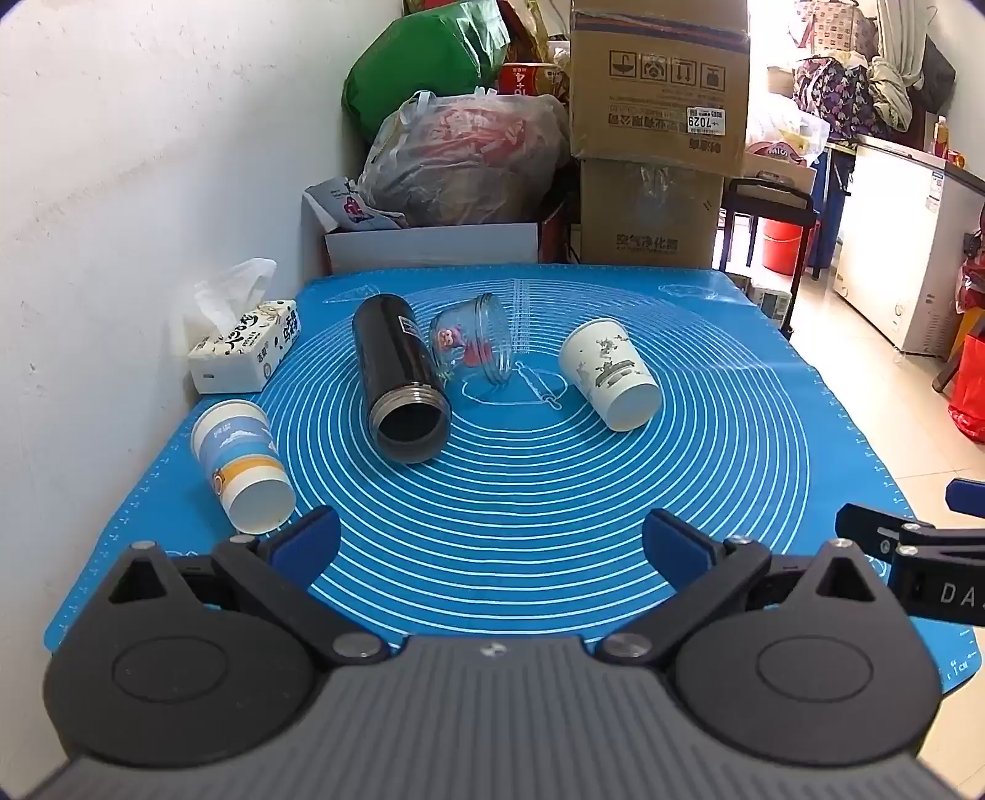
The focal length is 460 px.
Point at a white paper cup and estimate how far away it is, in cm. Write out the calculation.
Position in the image: (600, 359)
Opposite edges: (578, 326), (638, 427)
Size in the image = √((638 − 578)² + (427 − 326)²) = 117 px
True size ≈ 9.7 cm
Depth = focal length × true size ÷ size in the image = 460 × 9.7 ÷ 117 = 38.1 cm
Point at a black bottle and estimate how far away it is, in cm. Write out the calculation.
Position in the image: (408, 415)
Opposite edges: (363, 390), (435, 366)
Size in the image = √((435 − 363)² + (390 − 366)²) = 76 px
True size ≈ 6.0 cm
Depth = focal length × true size ÷ size in the image = 460 × 6.0 ÷ 76 = 36.3 cm
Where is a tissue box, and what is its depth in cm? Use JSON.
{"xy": [237, 362], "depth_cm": 41.2}
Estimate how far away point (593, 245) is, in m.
0.731
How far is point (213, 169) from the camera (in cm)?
42.2
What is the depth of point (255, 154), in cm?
50.2
